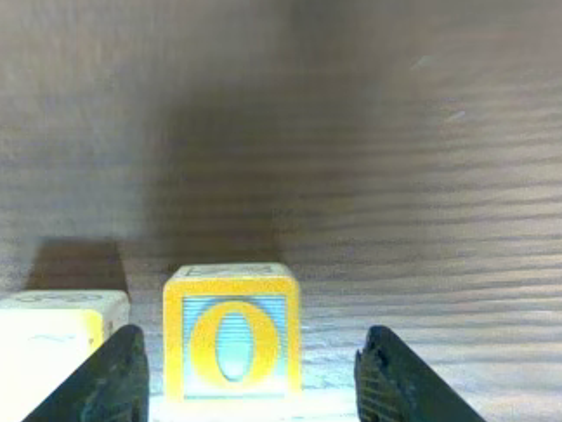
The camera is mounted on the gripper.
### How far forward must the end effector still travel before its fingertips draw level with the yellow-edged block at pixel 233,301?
approximately 1.0 inches

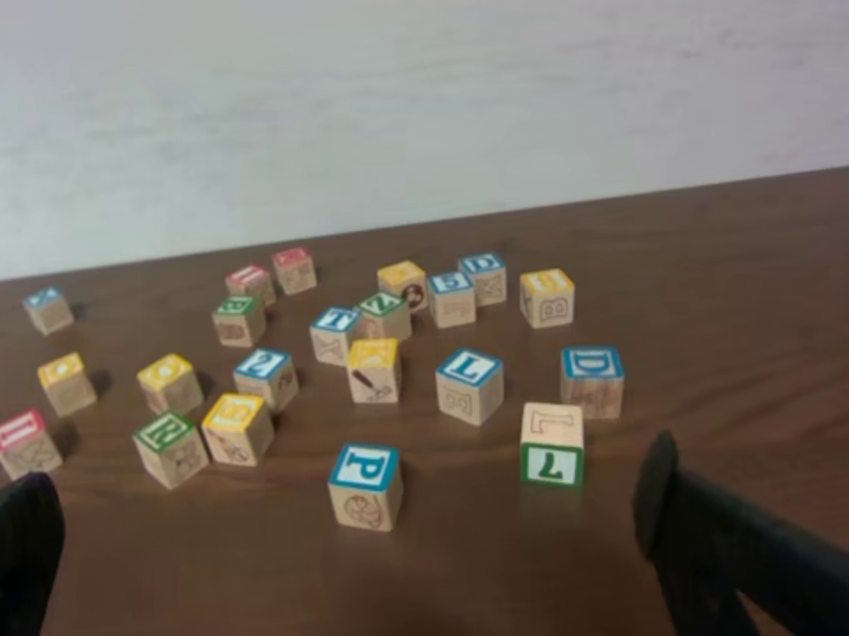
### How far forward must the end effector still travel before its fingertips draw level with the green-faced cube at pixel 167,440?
approximately 7.8 inches

